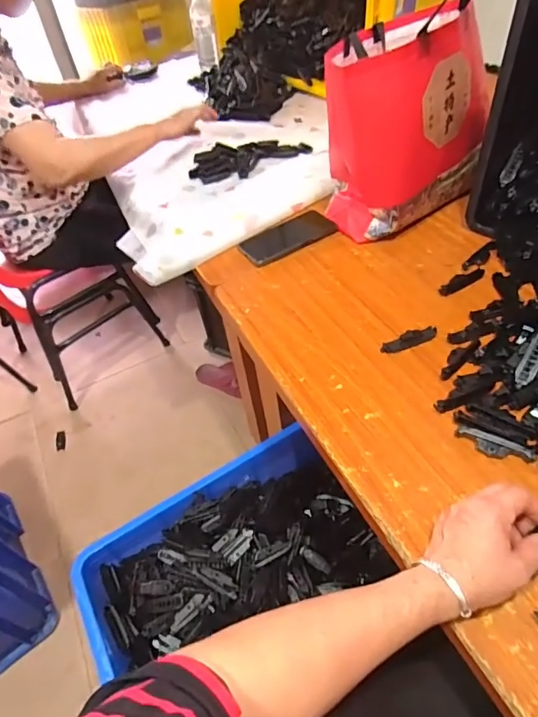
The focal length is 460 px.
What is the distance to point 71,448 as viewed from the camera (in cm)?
125.5

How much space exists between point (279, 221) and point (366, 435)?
0.451 metres

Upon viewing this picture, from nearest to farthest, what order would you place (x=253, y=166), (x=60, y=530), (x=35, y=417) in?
(x=253, y=166)
(x=60, y=530)
(x=35, y=417)

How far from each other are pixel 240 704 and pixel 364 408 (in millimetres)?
353

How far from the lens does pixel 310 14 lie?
1.166 m

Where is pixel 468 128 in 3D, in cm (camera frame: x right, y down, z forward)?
(32.3, -37.3, 75.1)

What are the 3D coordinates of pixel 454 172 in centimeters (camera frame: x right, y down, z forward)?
(31.3, -31.5, 78.4)

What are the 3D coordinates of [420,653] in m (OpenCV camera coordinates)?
(0.157, 0.304, 0.479)

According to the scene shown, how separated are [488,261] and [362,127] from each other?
10.97 inches

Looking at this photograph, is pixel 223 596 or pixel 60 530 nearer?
pixel 223 596

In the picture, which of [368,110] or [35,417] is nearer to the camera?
[368,110]

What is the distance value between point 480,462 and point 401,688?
243 mm

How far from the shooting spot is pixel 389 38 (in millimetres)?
820

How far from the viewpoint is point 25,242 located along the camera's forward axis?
1.093 metres

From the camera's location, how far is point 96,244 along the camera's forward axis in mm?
1152

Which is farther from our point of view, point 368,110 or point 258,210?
point 258,210

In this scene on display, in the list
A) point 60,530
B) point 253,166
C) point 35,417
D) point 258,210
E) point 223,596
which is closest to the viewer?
point 223,596

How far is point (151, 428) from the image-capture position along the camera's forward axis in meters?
1.283

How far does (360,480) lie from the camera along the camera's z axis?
1.667 ft

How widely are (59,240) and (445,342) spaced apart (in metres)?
0.910

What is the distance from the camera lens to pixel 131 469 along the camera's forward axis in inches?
47.68

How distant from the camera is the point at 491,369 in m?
0.570

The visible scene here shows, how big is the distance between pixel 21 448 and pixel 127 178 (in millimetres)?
769
